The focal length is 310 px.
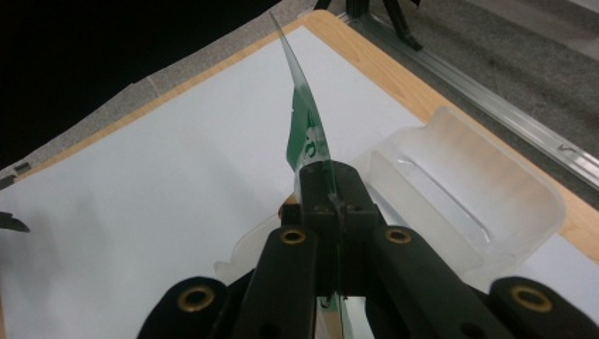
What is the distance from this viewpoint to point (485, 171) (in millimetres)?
265

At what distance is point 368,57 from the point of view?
1.501 feet

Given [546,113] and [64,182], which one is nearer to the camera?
[64,182]

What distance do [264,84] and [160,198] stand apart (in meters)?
0.205

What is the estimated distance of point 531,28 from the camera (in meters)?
1.277

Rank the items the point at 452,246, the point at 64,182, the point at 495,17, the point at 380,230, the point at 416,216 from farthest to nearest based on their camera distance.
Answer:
the point at 495,17 > the point at 64,182 > the point at 416,216 > the point at 452,246 > the point at 380,230

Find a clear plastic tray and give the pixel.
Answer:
[464, 187]

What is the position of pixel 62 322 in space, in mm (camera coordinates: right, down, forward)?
(-241, 157, 312)

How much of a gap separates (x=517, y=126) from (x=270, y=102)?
104.8cm

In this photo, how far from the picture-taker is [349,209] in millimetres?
80

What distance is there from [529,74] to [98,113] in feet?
5.968

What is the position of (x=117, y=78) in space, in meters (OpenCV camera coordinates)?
(-0.683, -0.343, 1.151)

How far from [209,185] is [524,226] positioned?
31.3 centimetres

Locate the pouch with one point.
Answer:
[307,130]

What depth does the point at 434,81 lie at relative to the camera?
4.130 ft

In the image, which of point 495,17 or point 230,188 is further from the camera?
point 495,17

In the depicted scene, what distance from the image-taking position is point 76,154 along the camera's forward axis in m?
0.415

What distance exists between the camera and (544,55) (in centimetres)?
120.5

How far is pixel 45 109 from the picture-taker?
3.506ft
